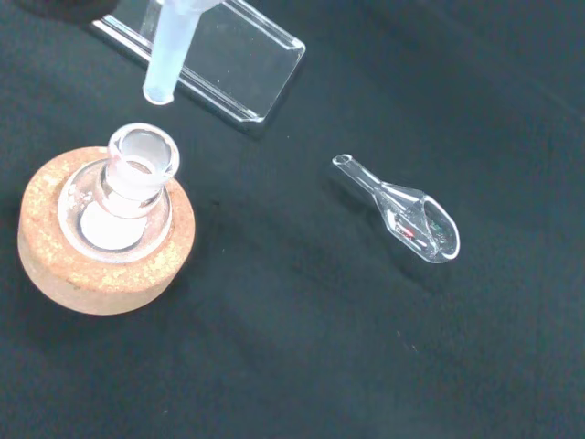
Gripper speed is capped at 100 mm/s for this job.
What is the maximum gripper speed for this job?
The maximum gripper speed is 100 mm/s.
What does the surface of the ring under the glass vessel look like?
It has a speckled, grainy tan texture like cork.
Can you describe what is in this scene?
A small glass flask sits in a round cork ring on a dark surface, with a clear glass scoop-shaped piece with a hollow stem lying to its right. At the top there is a clear, shallow rectangular dish or tray, partly out of view. A translucent bluish tip hangs in front of it from the top edge.
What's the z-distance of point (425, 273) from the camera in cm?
38.6 cm.
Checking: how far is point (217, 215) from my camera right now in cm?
32.8 cm.
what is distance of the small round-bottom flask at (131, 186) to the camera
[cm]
22.7 cm.
